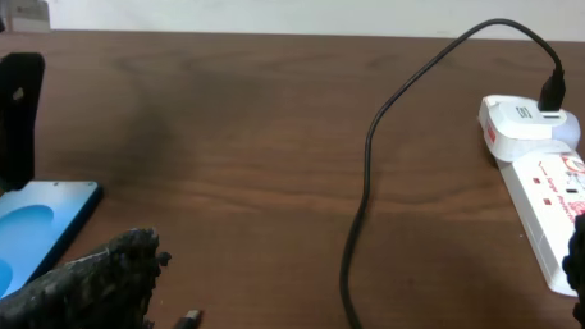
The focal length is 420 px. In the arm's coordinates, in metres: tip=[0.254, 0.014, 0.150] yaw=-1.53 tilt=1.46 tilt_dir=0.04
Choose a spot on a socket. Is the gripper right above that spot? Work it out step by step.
Socket: pixel (547, 186)
Spot straight below the gripper: below the picture
Gap right in the picture ≈ 0.144 m
Gap up in the picture ≈ 0.172 m
Picture right, in the arm's axes = (cos(yaw), sin(yaw)) = (cos(-1.53), sin(-1.53)) = (0.041, -0.999)
Picture up, in the arm's axes = (-sin(yaw), cos(yaw)) = (0.999, 0.041)
Move = gap right × picture right + gap up × picture up = 0.144 × (0.041, -0.999) + 0.172 × (0.999, 0.041) = (0.178, -0.137) m
Target = tip + move = (0.254, 0.014) + (0.178, -0.137) = (0.432, -0.123) m
Distance to move = √(0.178² + (-0.137)²) = 0.225 m
Lined up (within 0.02 m)? 0.225 ≥ 0.02, so no
